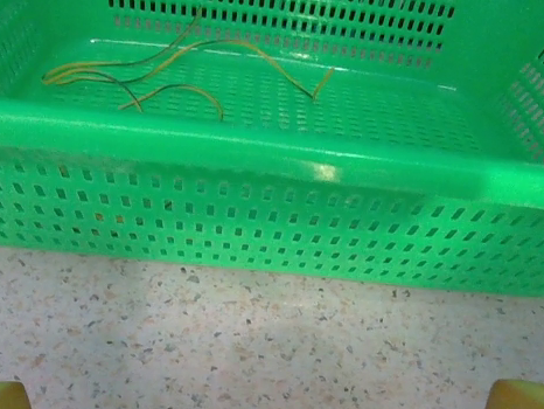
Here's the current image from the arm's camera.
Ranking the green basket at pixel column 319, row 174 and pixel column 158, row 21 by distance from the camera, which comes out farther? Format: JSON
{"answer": "pixel column 158, row 21"}
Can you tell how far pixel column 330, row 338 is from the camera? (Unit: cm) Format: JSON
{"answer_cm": 19}
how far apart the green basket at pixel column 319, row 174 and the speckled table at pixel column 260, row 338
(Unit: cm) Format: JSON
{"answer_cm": 9}
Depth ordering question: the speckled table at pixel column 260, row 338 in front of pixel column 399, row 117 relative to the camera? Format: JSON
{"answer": true}
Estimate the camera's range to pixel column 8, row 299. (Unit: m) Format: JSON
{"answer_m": 0.18}
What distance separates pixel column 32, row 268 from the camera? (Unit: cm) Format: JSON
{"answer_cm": 19}
